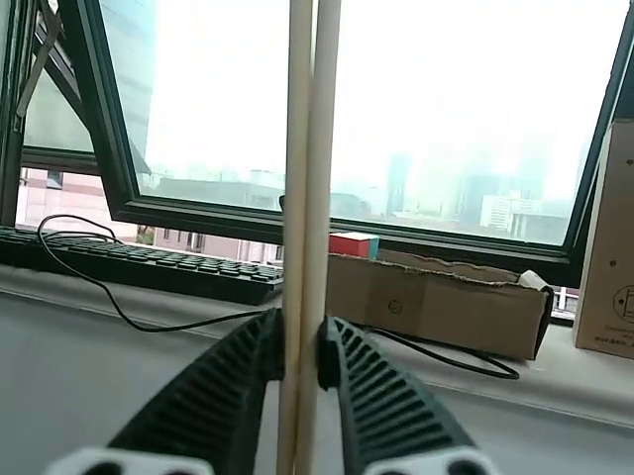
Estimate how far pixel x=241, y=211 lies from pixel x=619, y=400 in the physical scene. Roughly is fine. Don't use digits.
Sixty-two centimetres
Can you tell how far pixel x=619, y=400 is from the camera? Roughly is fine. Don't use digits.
Twenty-eight centimetres
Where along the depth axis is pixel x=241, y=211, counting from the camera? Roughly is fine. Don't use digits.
Seventy-eight centimetres
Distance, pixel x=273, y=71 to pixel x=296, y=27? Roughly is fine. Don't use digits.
Sixty-two centimetres
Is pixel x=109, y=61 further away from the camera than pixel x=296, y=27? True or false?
True
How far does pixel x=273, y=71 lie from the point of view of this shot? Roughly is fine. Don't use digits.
Sixty-nine centimetres
